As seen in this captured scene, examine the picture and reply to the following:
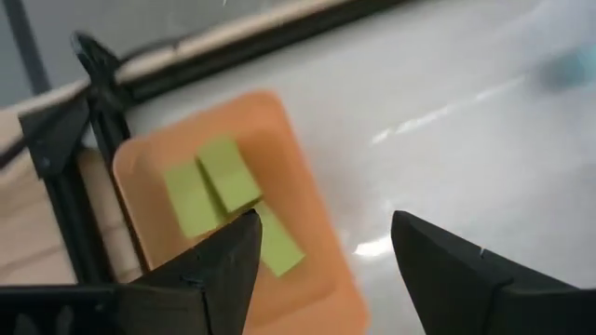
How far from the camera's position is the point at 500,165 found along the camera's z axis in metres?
0.274

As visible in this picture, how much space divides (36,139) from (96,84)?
7.2 cm

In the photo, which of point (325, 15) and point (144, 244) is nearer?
point (144, 244)

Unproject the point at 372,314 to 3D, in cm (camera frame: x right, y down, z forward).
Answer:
(6.4, 12.8, 26.7)

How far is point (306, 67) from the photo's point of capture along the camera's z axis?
282mm

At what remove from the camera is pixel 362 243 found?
0.271 m

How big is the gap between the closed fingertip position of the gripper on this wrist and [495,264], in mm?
55

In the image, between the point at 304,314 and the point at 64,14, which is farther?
the point at 64,14

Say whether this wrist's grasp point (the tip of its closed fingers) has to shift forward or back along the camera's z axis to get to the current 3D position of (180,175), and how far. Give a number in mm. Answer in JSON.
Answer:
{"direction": "forward", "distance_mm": 133}

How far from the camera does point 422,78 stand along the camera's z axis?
28.0cm

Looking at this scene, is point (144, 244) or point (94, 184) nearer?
point (144, 244)

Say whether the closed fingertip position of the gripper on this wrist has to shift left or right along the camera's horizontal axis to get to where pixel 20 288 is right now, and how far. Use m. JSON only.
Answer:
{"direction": "left", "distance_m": 0.043}

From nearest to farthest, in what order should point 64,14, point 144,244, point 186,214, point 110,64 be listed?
point 144,244
point 186,214
point 110,64
point 64,14

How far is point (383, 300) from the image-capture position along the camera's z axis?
0.268 meters

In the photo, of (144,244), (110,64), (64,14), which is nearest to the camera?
(144,244)

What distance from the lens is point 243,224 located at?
90mm

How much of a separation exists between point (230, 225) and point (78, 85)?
25.9 centimetres

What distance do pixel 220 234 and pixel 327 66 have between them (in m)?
0.235

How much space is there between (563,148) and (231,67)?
1.038 feet

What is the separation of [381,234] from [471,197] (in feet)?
0.293

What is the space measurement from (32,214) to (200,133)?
189 millimetres

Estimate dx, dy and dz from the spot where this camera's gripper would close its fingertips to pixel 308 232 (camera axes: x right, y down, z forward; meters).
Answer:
(-0.003, 0.037, 0.163)

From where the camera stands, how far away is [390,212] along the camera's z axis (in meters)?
0.273

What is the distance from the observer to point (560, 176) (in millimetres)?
272

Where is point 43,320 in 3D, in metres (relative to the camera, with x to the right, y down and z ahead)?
(-0.031, 0.018, 0.036)

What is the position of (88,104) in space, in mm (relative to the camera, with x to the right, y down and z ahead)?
(-186, -57, 261)

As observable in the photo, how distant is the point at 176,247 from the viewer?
0.780 feet
